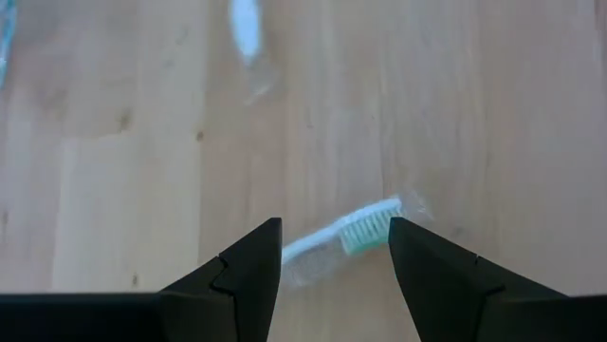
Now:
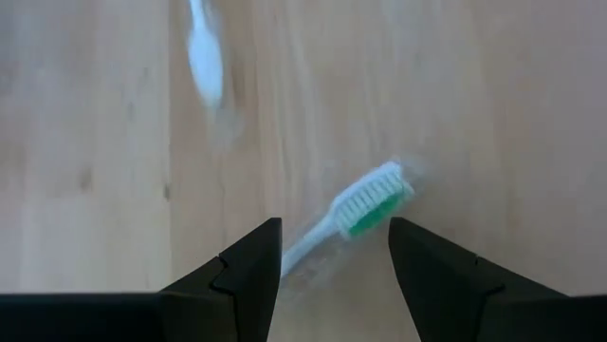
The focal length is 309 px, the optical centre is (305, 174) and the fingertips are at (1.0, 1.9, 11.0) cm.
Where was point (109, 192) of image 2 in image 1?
[146, 135]
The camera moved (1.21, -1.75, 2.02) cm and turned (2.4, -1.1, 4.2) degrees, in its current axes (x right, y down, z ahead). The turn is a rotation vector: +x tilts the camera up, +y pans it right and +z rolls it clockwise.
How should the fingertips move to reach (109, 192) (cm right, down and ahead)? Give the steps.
In image 1: (146, 135)
Lens distortion: small
Without the rotation = (146, 135) rotated by (-2.4, 1.1, -4.2) degrees = (152, 160)
Shift in x = 152 − 109 = 43 px
Pixels from centre = 152 − 305 = -153 px
Depth = (focal length × move right − pixels from centre × move ahead) ÷ shift = (309 × 1.21 − (-153) × 2.02) ÷ 43 = (373.89 − (-309.06)) ÷ 43 = 682.95 ÷ 43 = 15.9 cm
Right of the camera = (x − centre x) × depth ÷ focal length = (109 − 305) × 15.9 ÷ 309 = -10.1 cm
Down from the camera = (y − centre y) × depth ÷ focal length = (192 − 174) × 15.9 ÷ 309 = 0.9 cm
From the fingertips = (right, down, depth) − fingertips = (-10.1, 0.9, 15.9) − (1.0, 1.9, 11.0) = (-11.1, -1.0, 4.9) cm
Between the fingers? no
